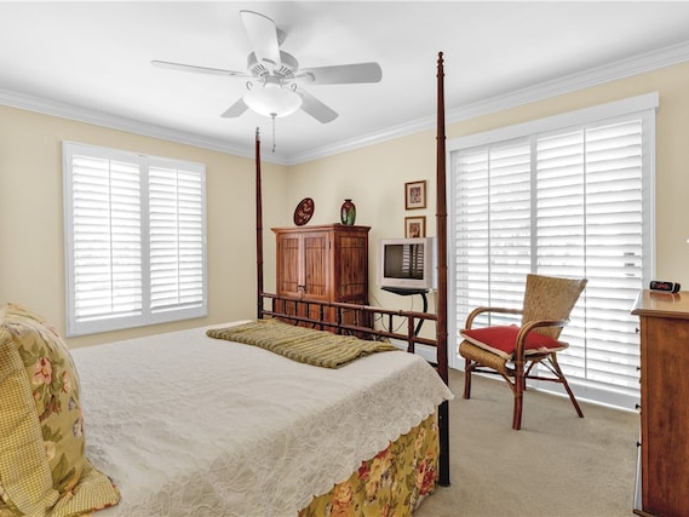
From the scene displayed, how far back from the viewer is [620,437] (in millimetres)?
2432

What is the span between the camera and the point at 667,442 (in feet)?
5.15

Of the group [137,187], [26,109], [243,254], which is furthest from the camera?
[243,254]

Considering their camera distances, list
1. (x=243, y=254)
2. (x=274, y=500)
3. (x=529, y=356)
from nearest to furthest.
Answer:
1. (x=274, y=500)
2. (x=529, y=356)
3. (x=243, y=254)

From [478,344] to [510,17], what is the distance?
2075mm

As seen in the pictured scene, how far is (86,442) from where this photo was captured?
1063 millimetres

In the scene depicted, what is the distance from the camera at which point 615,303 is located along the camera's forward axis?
2.83 metres

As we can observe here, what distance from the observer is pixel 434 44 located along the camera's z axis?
2.43 meters

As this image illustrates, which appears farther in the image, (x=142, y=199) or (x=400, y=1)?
(x=142, y=199)

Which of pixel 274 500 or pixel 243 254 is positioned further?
pixel 243 254

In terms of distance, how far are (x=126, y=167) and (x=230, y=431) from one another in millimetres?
3462

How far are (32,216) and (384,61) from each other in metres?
3.14

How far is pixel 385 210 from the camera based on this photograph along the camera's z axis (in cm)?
427

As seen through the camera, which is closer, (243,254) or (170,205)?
(170,205)

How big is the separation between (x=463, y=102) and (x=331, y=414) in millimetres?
3078

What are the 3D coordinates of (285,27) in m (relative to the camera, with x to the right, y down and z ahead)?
(-0.34, -1.33, 2.19)

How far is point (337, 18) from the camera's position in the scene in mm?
2140

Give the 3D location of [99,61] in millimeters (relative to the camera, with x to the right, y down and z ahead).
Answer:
(-1652, -1331, 2535)

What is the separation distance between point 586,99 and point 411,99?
1.33 m

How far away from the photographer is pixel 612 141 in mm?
2842

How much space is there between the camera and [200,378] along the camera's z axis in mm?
1572

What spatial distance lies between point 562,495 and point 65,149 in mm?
4363

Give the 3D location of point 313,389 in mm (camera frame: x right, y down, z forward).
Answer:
(-119, 491, 1433)
